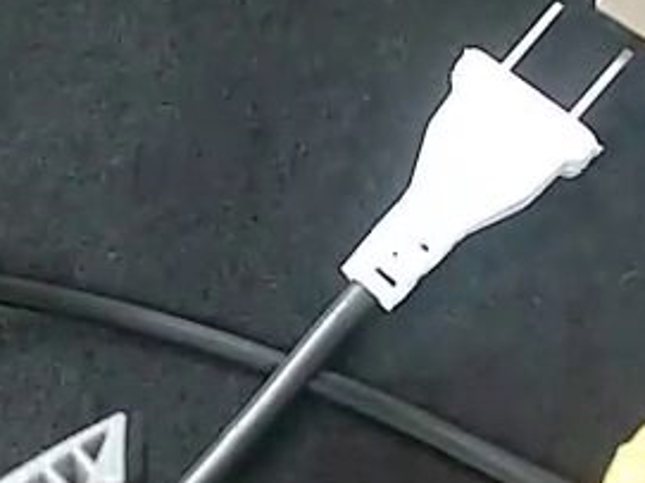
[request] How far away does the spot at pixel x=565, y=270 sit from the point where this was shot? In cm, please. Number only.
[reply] 16.6
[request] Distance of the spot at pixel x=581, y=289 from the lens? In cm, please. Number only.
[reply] 16.6
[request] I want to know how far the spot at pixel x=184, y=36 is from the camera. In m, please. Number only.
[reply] 0.177
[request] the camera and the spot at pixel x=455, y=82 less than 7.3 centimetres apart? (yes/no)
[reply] No.
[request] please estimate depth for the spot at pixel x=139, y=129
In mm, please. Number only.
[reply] 173
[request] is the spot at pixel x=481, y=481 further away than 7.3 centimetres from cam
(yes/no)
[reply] Yes.
